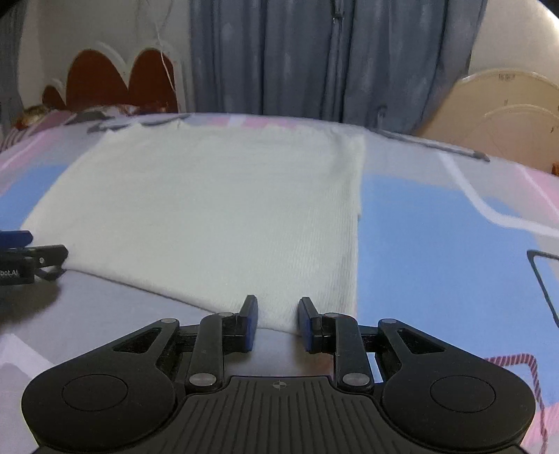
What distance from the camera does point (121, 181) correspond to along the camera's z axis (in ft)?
0.844

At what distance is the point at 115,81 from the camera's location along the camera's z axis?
43.71 inches

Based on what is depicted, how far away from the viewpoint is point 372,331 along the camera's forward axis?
0.290ft

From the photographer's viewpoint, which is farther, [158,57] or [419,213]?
[158,57]

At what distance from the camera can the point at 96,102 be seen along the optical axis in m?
1.183

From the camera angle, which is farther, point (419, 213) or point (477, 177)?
point (477, 177)

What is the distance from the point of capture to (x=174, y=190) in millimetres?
243

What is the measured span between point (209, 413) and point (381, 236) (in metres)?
0.190

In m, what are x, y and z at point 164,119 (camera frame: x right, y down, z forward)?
(-0.213, -0.227, 0.413)

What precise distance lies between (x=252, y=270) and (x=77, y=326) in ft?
0.443

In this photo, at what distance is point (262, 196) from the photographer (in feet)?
0.775

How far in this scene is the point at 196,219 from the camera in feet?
0.702

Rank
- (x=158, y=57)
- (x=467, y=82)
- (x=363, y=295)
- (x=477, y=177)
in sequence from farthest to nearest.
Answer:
(x=158, y=57) → (x=467, y=82) → (x=477, y=177) → (x=363, y=295)

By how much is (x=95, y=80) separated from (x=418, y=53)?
71.10 inches

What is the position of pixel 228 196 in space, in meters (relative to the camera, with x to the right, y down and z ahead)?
(-0.047, -0.041, 0.236)

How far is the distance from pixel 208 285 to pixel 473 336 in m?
0.189

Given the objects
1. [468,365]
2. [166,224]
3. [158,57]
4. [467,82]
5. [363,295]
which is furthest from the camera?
[158,57]

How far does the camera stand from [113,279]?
0.544 feet

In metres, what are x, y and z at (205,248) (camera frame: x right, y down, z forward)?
(-0.055, 0.005, 0.190)

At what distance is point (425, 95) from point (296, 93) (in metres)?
0.613

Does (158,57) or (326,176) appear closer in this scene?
(326,176)

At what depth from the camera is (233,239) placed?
19.7cm

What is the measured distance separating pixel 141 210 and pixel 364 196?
0.215m
